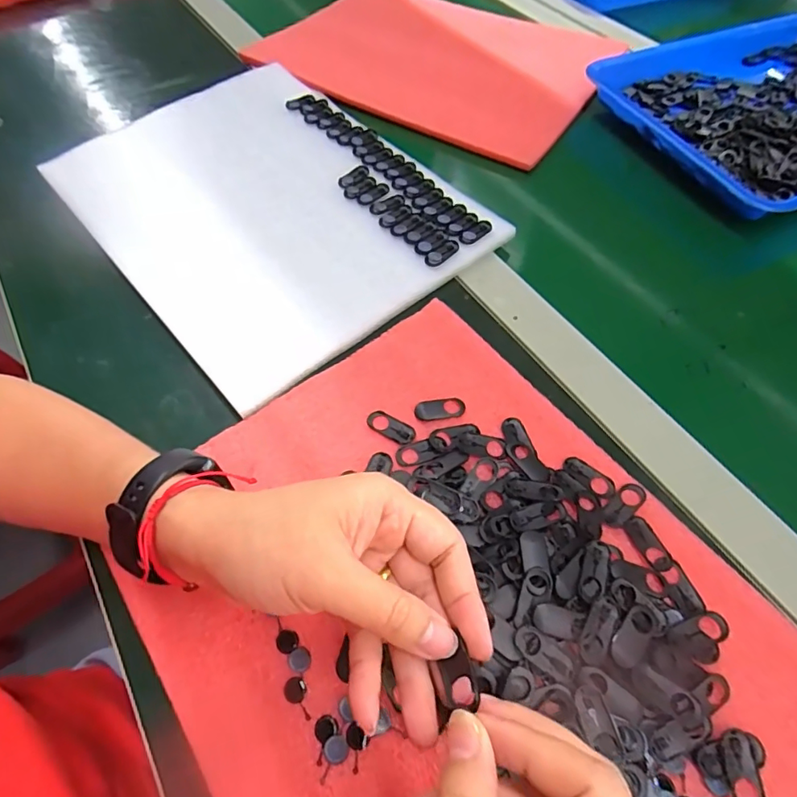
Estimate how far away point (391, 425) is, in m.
0.313
